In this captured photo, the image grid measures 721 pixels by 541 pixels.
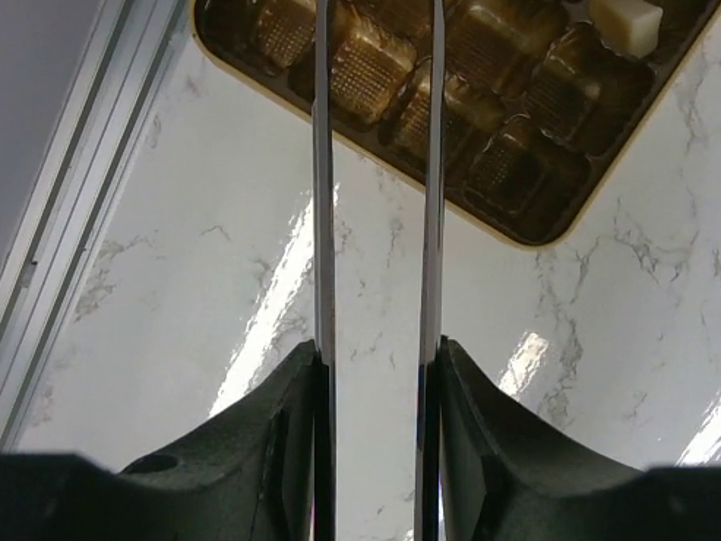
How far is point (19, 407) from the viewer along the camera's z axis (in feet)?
1.124

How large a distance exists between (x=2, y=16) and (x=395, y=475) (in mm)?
298

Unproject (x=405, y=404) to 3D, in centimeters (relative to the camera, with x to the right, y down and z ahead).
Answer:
(2.5, 7.5, 31.8)

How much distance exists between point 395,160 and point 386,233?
6.8 cm

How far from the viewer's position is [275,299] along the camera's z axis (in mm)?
311

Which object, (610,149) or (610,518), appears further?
(610,149)

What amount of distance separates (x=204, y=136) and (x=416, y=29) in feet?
0.387

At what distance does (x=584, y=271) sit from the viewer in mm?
298

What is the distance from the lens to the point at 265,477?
6.6cm

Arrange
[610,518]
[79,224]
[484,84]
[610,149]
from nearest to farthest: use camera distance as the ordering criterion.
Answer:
[610,518] → [610,149] → [484,84] → [79,224]

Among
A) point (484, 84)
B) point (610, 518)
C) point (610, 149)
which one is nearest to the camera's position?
point (610, 518)

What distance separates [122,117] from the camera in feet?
1.024

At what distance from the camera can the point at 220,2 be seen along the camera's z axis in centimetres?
24.1

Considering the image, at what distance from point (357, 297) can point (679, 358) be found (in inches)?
7.04

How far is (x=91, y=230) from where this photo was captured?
1.058 feet

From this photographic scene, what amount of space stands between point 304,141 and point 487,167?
9.3 cm

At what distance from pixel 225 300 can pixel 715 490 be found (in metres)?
0.295

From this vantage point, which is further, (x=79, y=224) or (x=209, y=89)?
(x=79, y=224)

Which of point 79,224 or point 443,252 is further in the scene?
point 79,224

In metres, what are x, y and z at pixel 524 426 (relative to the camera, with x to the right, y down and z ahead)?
(0.026, 0.025, 0.089)

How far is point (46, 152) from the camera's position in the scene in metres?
0.347

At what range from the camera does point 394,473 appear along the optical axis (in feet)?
1.072

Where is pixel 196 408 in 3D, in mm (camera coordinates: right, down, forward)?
(-92, 78, 326)
